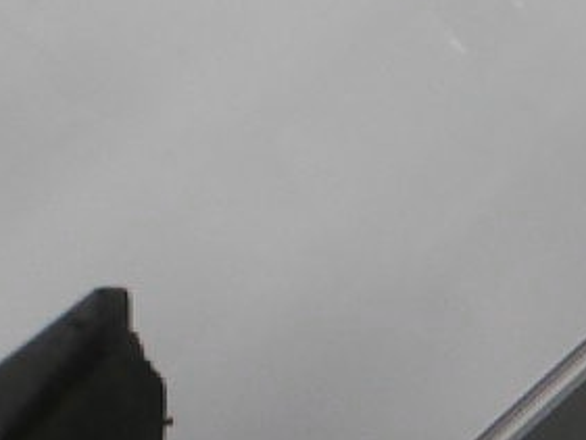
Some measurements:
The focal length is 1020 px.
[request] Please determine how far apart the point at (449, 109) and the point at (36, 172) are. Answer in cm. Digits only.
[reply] 13.1
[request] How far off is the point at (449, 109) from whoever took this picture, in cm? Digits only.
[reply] 33.4
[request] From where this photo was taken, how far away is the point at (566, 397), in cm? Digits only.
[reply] 42.0
